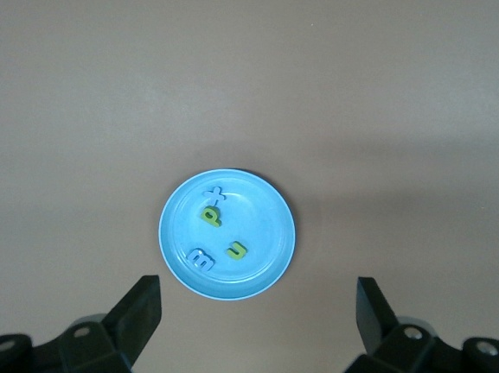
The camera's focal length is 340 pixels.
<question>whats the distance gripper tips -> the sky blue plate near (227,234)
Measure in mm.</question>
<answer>roughly 351 mm</answer>
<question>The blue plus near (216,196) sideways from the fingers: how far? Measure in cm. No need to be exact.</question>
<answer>Roughly 8 cm to the left.</answer>
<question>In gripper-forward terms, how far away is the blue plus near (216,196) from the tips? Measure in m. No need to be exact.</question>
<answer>About 0.33 m, forward only.</answer>
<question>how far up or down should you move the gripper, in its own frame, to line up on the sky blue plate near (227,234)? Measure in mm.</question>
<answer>Move 66 mm down.</answer>
